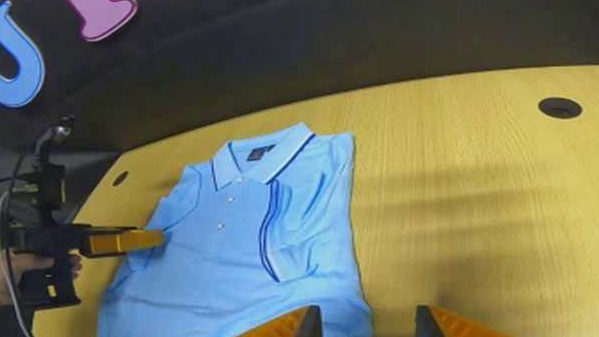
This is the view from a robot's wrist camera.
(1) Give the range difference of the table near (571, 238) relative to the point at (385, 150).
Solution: -19.3 cm
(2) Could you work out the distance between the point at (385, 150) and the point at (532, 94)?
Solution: 24.1 cm
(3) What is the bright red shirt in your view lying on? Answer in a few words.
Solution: The shirt is light blue; a wooden table.
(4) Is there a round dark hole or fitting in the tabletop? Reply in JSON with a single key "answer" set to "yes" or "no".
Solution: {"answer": "yes"}
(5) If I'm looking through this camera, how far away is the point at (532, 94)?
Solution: 35.4 cm
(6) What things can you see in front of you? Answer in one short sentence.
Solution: I can see a light-blue polo shirt on a wooden table, another gripper at the left, and colourful letter shapes on a dark surface behind.
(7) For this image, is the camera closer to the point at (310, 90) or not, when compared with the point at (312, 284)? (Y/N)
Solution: N
